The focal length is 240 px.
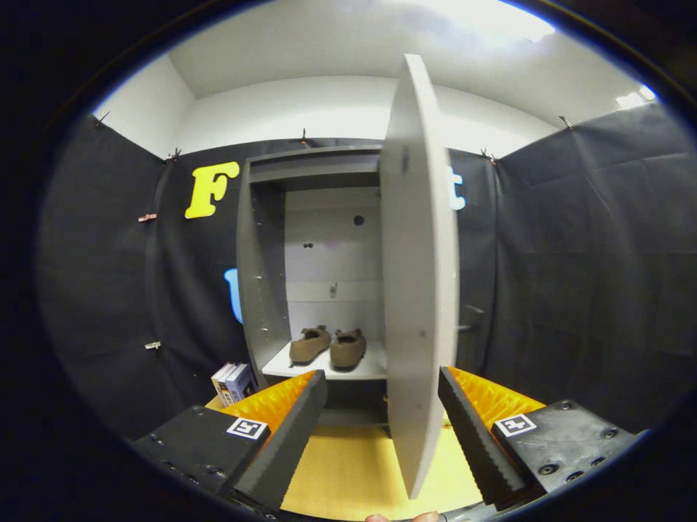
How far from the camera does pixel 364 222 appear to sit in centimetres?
79.6

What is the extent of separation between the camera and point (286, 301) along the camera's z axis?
30.80 inches

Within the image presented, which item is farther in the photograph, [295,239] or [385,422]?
[295,239]

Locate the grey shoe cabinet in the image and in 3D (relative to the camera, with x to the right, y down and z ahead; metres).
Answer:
(262, 275), at (-0.235, 0.044, 0.619)

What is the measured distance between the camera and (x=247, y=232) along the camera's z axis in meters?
0.54

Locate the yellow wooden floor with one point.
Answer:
(349, 471)

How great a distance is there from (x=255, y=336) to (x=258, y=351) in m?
0.05

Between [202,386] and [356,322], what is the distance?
0.89 m

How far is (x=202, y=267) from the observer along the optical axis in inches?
35.70

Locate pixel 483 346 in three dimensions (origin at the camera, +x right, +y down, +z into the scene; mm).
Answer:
(663, 494, 974)

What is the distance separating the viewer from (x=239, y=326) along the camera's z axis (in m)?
0.89

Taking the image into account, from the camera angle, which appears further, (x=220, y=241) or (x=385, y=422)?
(x=220, y=241)

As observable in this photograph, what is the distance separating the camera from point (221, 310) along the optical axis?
2.926ft

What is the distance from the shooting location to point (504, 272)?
37.71 inches

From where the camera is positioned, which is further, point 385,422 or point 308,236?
point 308,236

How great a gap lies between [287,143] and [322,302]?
825 mm

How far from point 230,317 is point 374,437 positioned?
29.70 inches

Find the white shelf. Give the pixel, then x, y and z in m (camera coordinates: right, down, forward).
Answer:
[356, 371], at (0.013, 0.319, 0.540)

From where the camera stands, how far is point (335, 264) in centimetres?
79.5

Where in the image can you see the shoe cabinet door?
(418, 290)

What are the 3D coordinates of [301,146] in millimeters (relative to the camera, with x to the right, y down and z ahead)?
(-231, -598, 957)
